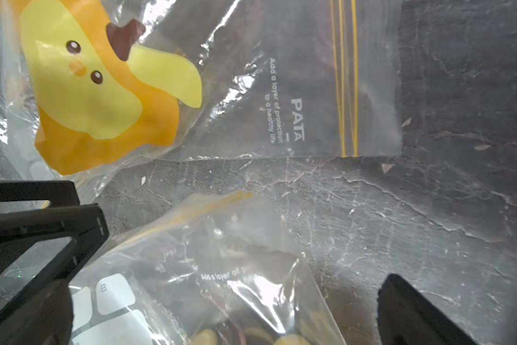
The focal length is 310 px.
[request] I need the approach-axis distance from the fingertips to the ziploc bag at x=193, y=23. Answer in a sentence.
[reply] The remaining forward travel before the fingers are even with the ziploc bag at x=193, y=23 is 10.4 cm.
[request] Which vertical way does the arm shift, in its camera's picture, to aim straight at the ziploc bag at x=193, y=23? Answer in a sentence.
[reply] As shown by the wrist cam, the gripper reaches the ziploc bag at x=193, y=23 in aim by moving up.
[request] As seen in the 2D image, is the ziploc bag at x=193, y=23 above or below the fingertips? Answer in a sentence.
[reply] The ziploc bag at x=193, y=23 appears above the fingertips in the 2D image.
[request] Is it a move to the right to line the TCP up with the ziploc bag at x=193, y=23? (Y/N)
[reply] N
